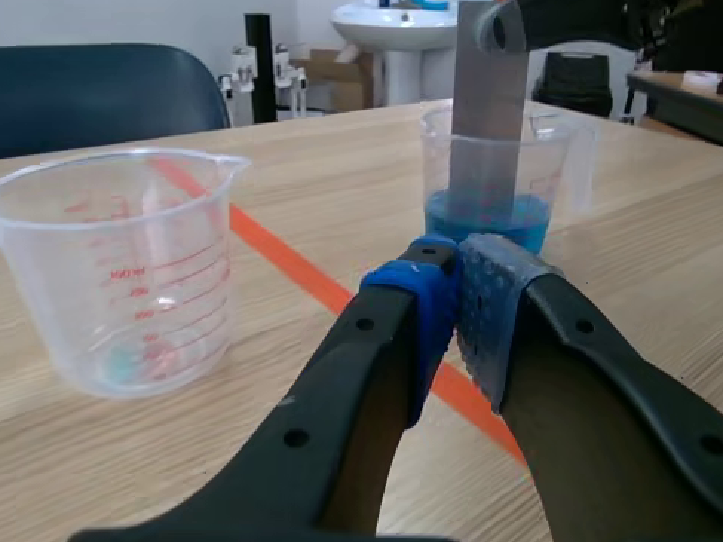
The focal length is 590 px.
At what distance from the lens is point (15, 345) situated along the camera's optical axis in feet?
0.944

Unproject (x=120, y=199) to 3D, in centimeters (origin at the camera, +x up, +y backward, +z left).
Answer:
(3.3, -27.8, 11.1)

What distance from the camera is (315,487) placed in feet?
0.209

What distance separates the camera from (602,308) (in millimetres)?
318

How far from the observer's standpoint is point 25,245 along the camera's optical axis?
0.671ft

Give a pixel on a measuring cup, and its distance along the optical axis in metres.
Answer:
(115,269), 0.211 metres

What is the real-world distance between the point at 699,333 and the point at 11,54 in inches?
29.73

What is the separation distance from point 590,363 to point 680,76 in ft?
3.741

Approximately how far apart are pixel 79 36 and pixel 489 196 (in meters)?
2.094

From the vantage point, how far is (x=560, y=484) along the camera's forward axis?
94 mm

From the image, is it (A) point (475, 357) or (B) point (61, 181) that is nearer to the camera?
(A) point (475, 357)

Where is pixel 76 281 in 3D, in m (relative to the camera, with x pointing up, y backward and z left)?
(-0.004, -0.212, 0.100)

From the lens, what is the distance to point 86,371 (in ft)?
0.794

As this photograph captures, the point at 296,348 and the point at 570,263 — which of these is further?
the point at 570,263

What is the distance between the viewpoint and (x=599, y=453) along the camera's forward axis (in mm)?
81

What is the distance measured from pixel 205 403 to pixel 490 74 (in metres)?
0.217

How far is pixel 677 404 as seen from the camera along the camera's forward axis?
71mm
